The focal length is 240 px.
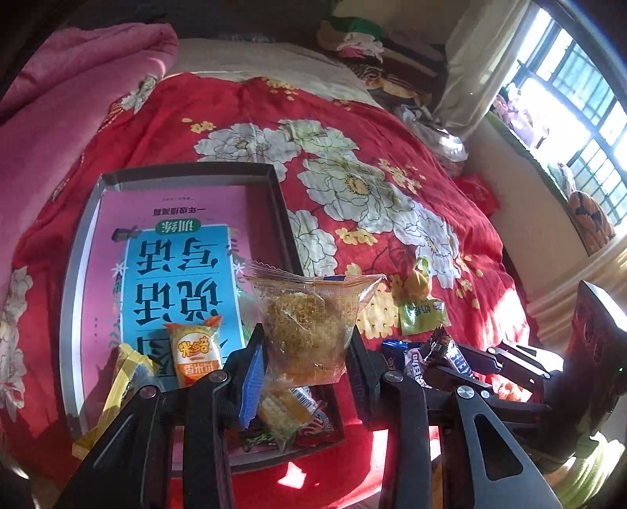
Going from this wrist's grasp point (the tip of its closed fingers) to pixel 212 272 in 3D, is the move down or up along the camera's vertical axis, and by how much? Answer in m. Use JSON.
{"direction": "up", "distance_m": 0.031}

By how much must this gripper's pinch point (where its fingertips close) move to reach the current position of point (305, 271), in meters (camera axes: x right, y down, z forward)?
(-0.003, -0.032, 0.119)

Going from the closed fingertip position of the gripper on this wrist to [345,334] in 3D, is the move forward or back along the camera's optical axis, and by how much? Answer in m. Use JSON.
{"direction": "back", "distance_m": 0.026}

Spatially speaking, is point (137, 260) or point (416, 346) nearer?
point (137, 260)

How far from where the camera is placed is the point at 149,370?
0.492 feet

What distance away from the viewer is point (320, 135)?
1.291ft

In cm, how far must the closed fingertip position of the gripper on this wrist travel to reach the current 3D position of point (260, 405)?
6.1

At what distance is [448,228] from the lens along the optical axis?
0.346 m

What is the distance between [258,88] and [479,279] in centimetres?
62.3

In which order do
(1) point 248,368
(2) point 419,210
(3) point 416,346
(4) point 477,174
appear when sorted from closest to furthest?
(1) point 248,368 < (3) point 416,346 < (2) point 419,210 < (4) point 477,174

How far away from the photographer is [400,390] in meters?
0.068

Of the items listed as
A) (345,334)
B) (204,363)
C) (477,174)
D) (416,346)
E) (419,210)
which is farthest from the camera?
(477,174)

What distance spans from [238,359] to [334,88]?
88.8 centimetres

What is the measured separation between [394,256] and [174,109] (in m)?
0.450

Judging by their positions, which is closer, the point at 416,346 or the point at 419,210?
the point at 416,346

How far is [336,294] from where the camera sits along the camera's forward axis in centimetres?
10.6

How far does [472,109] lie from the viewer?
1098mm

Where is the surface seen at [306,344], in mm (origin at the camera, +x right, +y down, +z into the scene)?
(-1, 33, 101)

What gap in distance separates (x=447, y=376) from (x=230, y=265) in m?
0.209

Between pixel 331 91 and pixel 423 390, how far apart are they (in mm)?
850

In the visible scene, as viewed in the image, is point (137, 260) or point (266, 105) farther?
point (266, 105)

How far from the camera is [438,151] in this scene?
3.659 feet

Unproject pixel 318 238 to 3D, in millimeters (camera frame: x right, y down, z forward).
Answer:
(11, -34, 273)

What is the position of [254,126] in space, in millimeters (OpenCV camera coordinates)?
(-93, -244, 357)

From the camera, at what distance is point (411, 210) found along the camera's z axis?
324 millimetres

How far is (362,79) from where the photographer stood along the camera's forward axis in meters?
1.150

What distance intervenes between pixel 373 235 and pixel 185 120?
1.174ft
